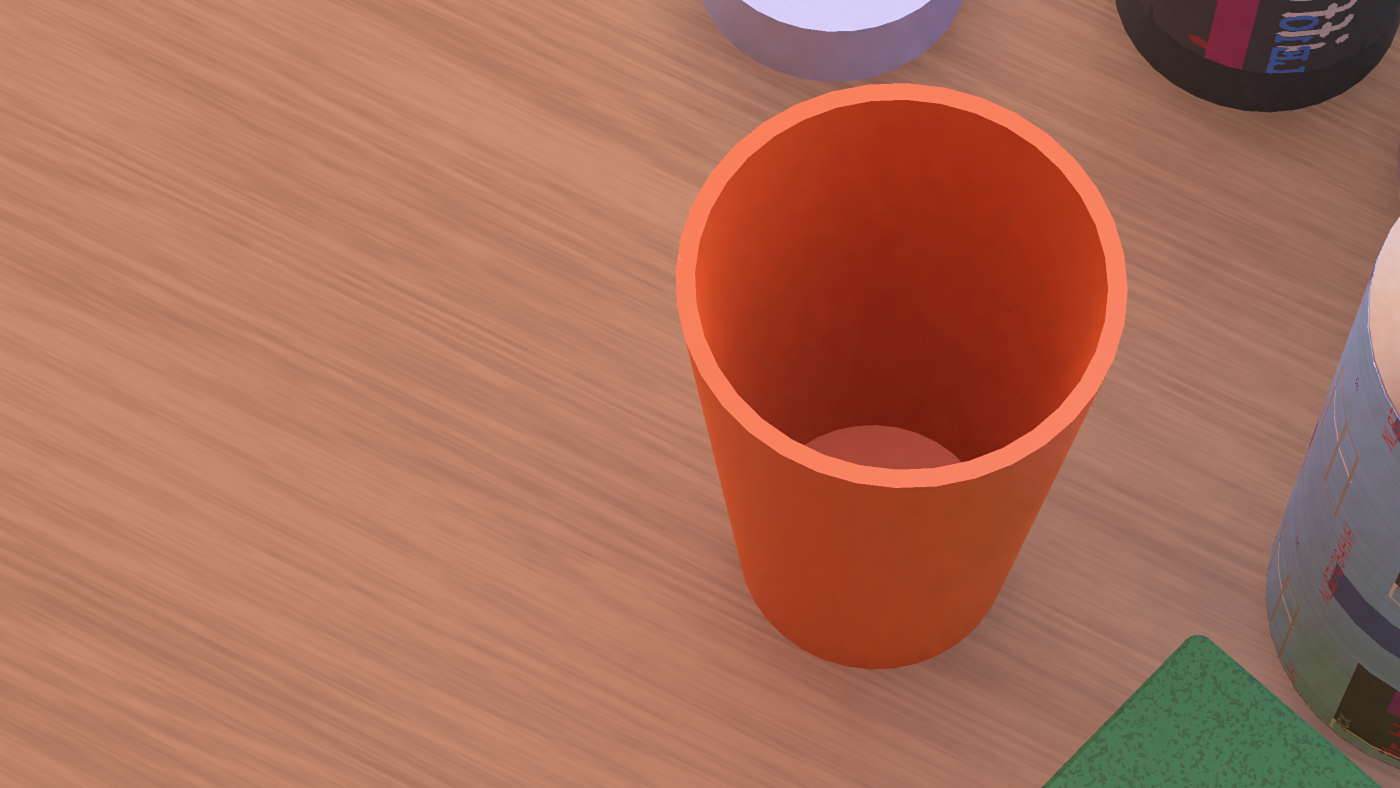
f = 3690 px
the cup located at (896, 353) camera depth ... 652mm
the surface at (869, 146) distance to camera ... 596mm
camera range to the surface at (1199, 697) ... 616mm
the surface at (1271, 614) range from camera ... 654mm
